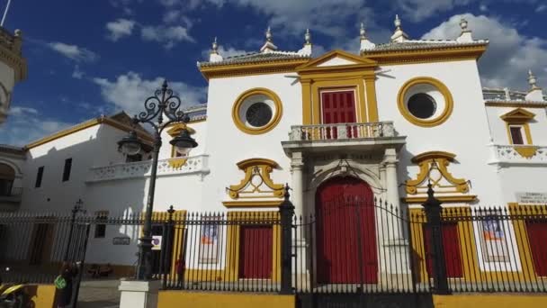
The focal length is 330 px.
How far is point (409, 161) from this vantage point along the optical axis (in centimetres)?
1322

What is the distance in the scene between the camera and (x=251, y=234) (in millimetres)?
13523

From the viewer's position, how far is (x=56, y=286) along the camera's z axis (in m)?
8.61

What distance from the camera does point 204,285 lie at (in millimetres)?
9742

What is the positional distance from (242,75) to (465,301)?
12389 mm

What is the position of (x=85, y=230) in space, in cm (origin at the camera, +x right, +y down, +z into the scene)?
(-505, 205, 891)

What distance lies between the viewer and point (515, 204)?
40.1 ft

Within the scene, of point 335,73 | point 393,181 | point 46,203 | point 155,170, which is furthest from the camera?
point 46,203

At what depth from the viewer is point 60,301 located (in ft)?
27.8

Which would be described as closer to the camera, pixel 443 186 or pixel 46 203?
pixel 443 186

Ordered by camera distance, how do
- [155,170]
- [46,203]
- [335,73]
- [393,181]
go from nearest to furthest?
[155,170] < [393,181] < [335,73] < [46,203]

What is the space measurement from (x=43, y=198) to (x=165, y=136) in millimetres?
9204

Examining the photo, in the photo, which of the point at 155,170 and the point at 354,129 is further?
the point at 354,129

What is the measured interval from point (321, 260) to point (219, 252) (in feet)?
13.2

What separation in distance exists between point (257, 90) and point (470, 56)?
9.32 meters

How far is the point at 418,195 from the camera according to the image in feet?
41.6

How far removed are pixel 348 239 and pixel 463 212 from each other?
4.32 m

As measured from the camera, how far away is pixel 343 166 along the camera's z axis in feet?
43.0

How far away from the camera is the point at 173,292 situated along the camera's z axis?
7.97 m

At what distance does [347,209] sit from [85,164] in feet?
46.4

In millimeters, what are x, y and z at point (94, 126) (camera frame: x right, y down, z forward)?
(-10141, -1550, 18719)

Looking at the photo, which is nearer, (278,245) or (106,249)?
(278,245)

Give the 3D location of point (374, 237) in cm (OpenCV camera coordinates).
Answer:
(382, 314, 1251)
